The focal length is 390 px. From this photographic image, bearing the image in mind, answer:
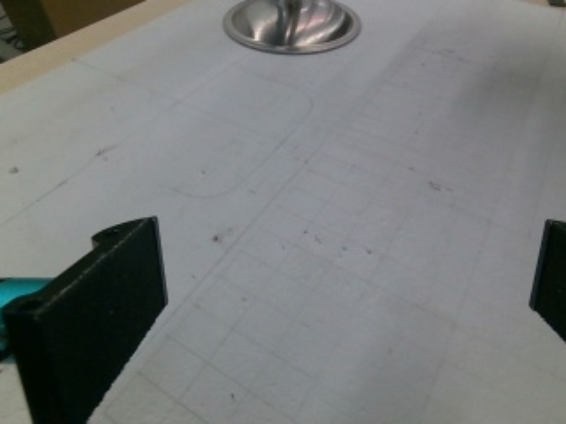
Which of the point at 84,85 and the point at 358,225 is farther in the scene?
the point at 84,85

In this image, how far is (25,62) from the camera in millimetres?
371

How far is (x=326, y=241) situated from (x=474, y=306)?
8.8 cm

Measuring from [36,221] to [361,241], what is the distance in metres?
0.196

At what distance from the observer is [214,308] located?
201mm

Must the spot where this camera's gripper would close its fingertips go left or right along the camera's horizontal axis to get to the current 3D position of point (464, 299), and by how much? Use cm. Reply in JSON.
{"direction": "right", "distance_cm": 8.0}

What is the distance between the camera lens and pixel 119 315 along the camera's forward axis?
0.081 metres

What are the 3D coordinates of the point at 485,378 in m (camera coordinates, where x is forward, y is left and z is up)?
(0.173, -0.095, -0.079)

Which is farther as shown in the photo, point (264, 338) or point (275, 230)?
point (275, 230)

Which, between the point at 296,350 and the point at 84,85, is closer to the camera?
the point at 296,350

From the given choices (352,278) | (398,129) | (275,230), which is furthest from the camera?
(398,129)

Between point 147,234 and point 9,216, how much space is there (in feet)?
0.653

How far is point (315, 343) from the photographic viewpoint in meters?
0.187

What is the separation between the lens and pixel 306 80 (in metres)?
0.346

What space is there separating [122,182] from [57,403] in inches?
8.47

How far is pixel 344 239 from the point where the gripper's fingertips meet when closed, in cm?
11.7

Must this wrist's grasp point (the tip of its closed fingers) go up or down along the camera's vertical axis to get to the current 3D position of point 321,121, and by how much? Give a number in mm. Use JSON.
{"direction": "up", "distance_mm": 80}

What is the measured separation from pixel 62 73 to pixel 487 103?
0.377m

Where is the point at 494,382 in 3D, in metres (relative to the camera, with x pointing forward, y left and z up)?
(0.172, -0.099, -0.080)

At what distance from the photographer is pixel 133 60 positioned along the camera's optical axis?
37.1 cm

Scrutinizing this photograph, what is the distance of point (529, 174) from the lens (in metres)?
0.263

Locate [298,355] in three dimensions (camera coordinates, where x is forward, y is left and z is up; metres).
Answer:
(0.183, -0.007, -0.069)

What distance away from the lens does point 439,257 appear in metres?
0.218

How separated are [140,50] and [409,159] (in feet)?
0.928

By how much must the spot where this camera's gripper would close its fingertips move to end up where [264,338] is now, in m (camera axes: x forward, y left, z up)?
(0.077, 0.026, -0.055)

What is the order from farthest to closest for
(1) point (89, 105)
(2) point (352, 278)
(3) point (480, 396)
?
1. (1) point (89, 105)
2. (2) point (352, 278)
3. (3) point (480, 396)

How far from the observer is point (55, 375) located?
0.209 ft
